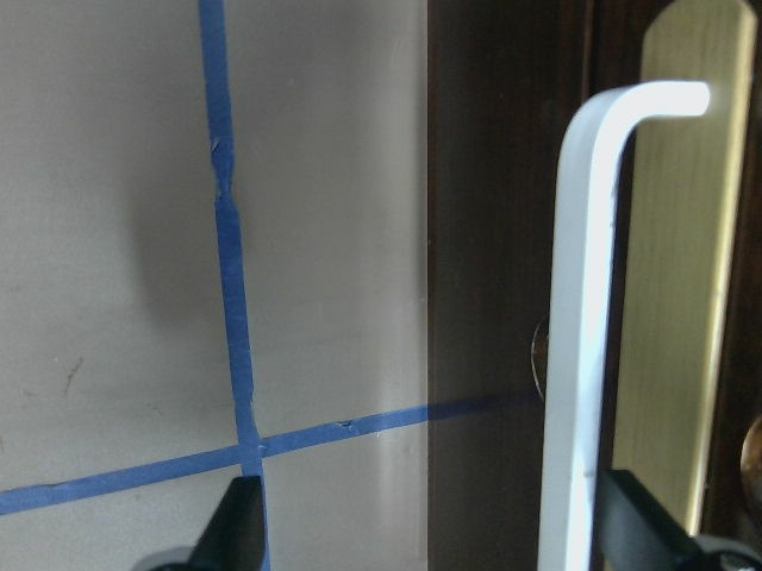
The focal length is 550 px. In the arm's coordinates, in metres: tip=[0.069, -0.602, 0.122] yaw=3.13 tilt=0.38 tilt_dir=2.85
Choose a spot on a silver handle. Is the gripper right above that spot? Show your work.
Silver handle: at (584, 332)
Going straight down, the gripper lands at: (318, 355)
Offset right in the image: about 0.036 m
Offset up in the image: about 0.046 m
Image right, in the arm's axes = (cos(yaw), sin(yaw)) = (cos(3.13), sin(3.13)) = (-1.000, 0.012)
Image up, in the arm's axes = (-sin(yaw), cos(yaw)) = (-0.012, -1.000)
Move = offset right * image right + offset up * image up = 0.036 * (-1.000, 0.012) + 0.046 * (-0.012, -1.000) = (-0.037, -0.046) m
New position = tip + move = (0.069, -0.602) + (-0.037, -0.046) = (0.032, -0.648) m
Length of the move = sqrt((-0.037)^2 + (-0.046)^2) = 0.059 m
Lined up (within 0.02 m)? 0.059 >= 0.02, so no
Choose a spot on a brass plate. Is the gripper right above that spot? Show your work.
Brass plate: at (678, 238)
Going straight down, the gripper lands at: (318, 355)
Offset right in the image: about 0.053 m
Offset up in the image: about 0.073 m
Image right, in the arm's axes = (cos(yaw), sin(yaw)) = (cos(3.13), sin(3.13)) = (-1.000, 0.012)
Image up, in the arm's axes = (-sin(yaw), cos(yaw)) = (-0.012, -1.000)
Move = offset right * image right + offset up * image up = 0.053 * (-1.000, 0.012) + 0.073 * (-0.012, -1.000) = (-0.054, -0.072) m
New position = tip + move = (0.069, -0.602) + (-0.054, -0.072) = (0.015, -0.674) m
Length of the move = sqrt((-0.054)^2 + (-0.072)^2) = 0.090 m
Lined up (within 0.02 m)? 0.090 >= 0.02, so no
